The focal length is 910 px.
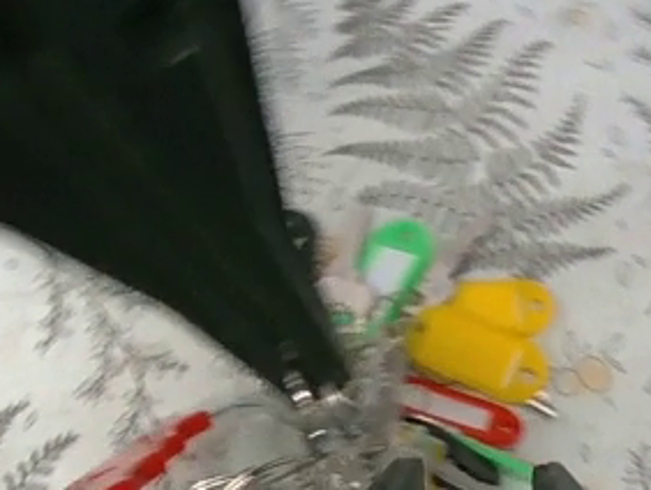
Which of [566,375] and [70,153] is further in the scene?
[566,375]

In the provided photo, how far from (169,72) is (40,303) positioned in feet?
0.702

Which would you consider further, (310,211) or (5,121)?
(310,211)

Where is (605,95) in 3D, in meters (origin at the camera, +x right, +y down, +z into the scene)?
(0.108, -0.058, 0.348)

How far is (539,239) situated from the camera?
0.318 metres

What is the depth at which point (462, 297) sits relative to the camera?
1.001 ft

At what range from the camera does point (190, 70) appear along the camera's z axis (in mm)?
122

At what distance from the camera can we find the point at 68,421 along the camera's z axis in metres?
0.297

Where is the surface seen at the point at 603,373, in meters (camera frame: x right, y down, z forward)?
(0.093, 0.042, 0.291)

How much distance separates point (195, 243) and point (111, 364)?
178 mm

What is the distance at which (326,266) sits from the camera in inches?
12.52

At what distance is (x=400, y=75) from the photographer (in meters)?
0.357

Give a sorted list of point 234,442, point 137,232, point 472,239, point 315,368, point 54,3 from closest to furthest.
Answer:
point 54,3 < point 137,232 < point 315,368 < point 234,442 < point 472,239

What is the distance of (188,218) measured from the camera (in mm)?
136

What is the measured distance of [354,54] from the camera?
364 mm

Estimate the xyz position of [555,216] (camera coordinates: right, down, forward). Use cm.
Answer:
(8.3, -1.1, 32.3)

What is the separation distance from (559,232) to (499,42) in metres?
0.087

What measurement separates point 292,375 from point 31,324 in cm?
17.5

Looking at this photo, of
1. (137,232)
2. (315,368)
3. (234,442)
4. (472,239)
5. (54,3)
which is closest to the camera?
(54,3)

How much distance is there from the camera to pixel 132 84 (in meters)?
0.120

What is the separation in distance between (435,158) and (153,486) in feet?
0.497

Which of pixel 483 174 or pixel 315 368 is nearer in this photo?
pixel 315 368

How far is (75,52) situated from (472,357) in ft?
0.661
